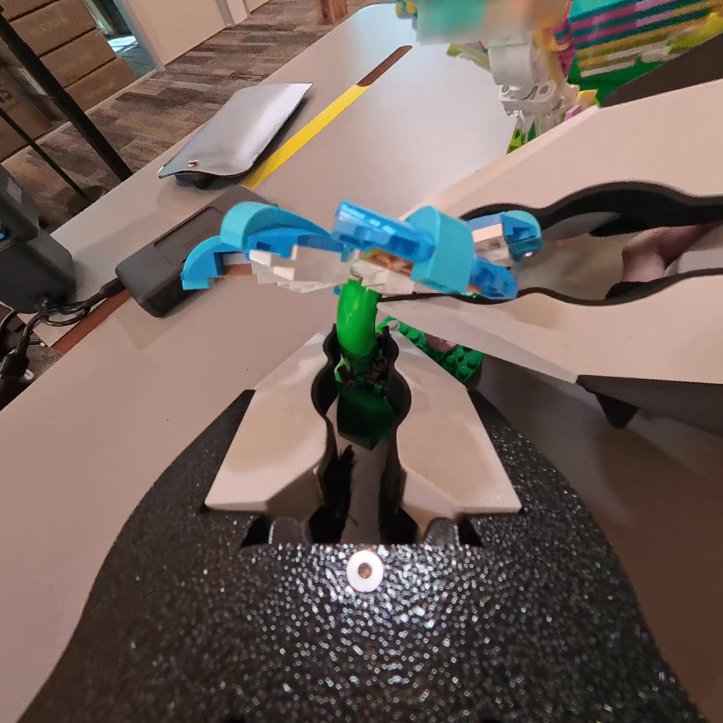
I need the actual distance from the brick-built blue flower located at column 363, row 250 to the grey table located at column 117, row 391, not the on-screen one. Approx. 21.7 centimetres.
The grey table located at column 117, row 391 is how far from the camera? Approx. 20.5 centimetres.
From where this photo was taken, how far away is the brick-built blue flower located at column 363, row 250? Approx. 7.2 centimetres.
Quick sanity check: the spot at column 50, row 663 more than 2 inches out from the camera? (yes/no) Yes.
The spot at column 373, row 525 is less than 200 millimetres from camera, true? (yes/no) Yes.
